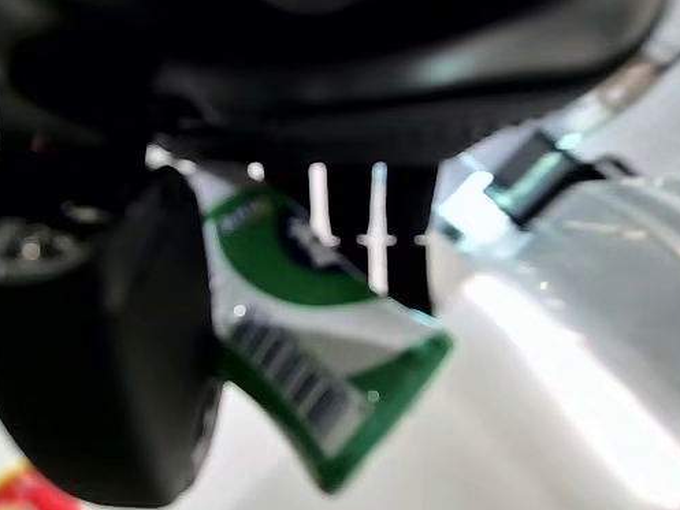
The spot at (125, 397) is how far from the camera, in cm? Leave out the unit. 6.2
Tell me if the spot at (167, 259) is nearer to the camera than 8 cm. Yes.
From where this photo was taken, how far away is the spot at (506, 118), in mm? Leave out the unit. 62
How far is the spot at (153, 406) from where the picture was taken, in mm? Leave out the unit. 67
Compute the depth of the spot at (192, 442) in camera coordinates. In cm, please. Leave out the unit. 7.8
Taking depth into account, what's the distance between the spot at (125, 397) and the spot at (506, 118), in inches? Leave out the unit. 2.8
